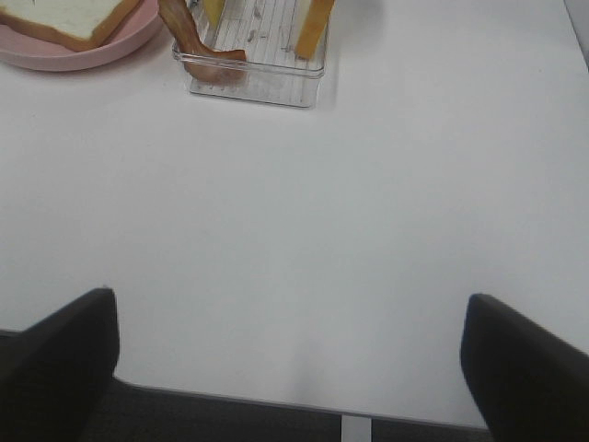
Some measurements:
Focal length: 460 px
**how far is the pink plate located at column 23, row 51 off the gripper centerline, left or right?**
left: 9.7 inches

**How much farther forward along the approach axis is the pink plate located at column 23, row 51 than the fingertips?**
about 14.2 inches

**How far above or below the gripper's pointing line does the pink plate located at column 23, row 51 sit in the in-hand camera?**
up: 2.0 inches

